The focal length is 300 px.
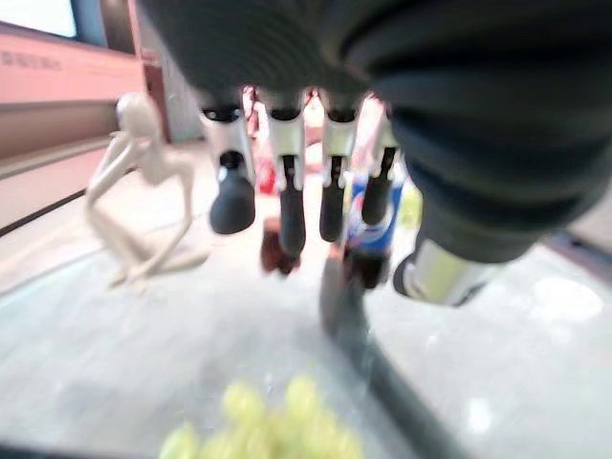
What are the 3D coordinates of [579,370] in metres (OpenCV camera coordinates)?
(0.254, 0.122, 0.277)

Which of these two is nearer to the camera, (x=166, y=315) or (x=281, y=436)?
(x=281, y=436)

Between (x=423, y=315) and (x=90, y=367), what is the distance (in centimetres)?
32.3

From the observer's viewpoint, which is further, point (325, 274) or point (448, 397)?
point (325, 274)

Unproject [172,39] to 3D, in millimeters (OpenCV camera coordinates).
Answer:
(-31, -45, 65)

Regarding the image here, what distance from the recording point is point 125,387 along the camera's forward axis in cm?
23.4

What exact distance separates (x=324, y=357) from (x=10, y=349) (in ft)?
0.927

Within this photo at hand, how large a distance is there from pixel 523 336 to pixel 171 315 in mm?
371

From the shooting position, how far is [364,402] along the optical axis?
0.232 metres

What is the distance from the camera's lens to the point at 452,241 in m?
0.068

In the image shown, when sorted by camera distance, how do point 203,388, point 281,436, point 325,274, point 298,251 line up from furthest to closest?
point 325,274 > point 203,388 > point 281,436 > point 298,251

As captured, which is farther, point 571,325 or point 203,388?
point 571,325

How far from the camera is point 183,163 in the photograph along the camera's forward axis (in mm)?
369

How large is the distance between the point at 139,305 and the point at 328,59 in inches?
12.89

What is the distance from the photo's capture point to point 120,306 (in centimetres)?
31.1

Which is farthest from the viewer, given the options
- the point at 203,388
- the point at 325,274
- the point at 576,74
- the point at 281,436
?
the point at 325,274

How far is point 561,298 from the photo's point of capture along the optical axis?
383 millimetres

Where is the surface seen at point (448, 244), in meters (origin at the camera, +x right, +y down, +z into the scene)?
(0.032, 0.000, 0.071)

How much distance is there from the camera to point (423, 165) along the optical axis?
0.063 meters

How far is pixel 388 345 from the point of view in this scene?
0.943 ft

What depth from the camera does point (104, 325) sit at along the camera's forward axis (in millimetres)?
287

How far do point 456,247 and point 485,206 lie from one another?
0.014m

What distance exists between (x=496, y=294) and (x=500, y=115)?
0.402 metres
